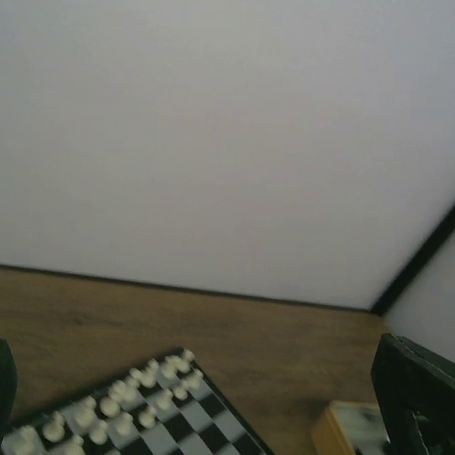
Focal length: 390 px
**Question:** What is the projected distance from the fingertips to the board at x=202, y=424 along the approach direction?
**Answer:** 9.8 inches

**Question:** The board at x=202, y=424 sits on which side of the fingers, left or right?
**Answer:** right

